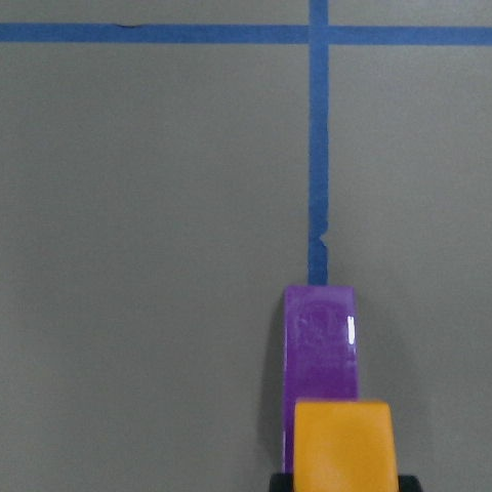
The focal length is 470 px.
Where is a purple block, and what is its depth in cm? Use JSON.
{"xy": [320, 333], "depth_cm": 20.0}
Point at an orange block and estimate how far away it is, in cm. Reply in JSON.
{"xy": [344, 442], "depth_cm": 15.1}
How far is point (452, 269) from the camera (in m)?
0.232
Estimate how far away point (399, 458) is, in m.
0.224
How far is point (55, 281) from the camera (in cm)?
22.7
